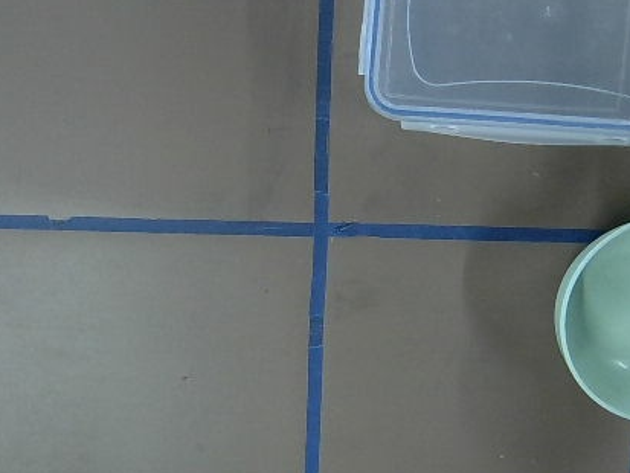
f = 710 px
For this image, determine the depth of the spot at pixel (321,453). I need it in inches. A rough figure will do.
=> About 20 in.
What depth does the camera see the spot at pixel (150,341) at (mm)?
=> About 500 mm.
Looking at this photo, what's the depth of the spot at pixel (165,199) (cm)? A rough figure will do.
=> About 49 cm.
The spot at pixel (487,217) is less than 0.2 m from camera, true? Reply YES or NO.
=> NO.
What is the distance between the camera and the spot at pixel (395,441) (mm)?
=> About 515 mm.
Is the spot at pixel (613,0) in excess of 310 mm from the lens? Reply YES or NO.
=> YES.
